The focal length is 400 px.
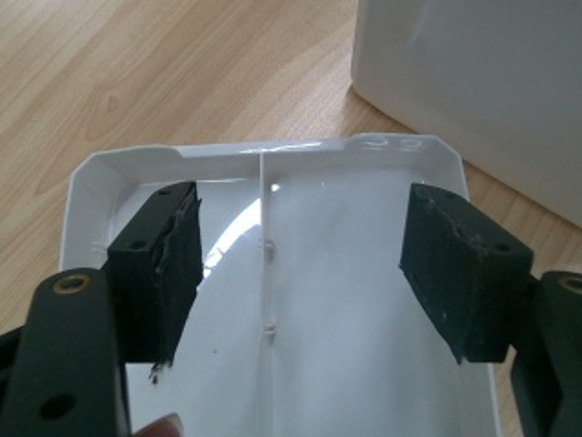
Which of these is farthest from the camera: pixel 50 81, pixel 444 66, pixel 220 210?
pixel 50 81

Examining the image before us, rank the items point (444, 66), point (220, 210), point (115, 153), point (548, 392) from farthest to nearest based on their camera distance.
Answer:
point (220, 210) → point (115, 153) → point (444, 66) → point (548, 392)

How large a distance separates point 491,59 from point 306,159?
3.63 inches

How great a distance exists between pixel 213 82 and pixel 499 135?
0.471ft

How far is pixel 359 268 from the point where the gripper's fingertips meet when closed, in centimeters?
8.9

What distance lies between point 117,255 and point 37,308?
0.052 ft

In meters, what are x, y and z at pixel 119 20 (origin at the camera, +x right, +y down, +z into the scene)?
(-0.101, -0.116, 0.228)

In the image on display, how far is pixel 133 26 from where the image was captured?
0.743 ft

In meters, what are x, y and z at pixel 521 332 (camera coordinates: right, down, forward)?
(0.044, 0.022, 0.077)

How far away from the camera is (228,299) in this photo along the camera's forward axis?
0.186m

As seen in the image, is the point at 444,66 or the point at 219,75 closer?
the point at 444,66

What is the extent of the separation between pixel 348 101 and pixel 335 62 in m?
0.024

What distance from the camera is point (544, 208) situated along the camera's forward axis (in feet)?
0.620

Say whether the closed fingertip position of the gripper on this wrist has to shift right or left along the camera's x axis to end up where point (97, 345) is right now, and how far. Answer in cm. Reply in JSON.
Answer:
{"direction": "left", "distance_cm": 3.1}

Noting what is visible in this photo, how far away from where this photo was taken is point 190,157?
186mm

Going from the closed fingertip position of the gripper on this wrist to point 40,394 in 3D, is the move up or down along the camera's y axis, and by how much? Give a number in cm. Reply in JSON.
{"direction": "down", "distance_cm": 2.8}

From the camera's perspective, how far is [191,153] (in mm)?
186

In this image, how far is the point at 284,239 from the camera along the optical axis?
19.2 cm

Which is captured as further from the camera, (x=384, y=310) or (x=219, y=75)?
(x=219, y=75)

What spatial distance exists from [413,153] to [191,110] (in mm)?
118

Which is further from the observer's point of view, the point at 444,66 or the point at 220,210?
the point at 220,210

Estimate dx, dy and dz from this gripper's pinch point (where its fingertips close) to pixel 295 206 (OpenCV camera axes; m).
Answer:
(0.001, -0.001, 0.087)

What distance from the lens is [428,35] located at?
0.141 meters

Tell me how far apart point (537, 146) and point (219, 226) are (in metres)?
0.140

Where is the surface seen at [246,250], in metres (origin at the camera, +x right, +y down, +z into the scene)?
(-0.022, 0.015, 0.191)

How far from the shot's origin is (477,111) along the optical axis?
6.21 inches

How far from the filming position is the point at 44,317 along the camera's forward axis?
0.063 metres
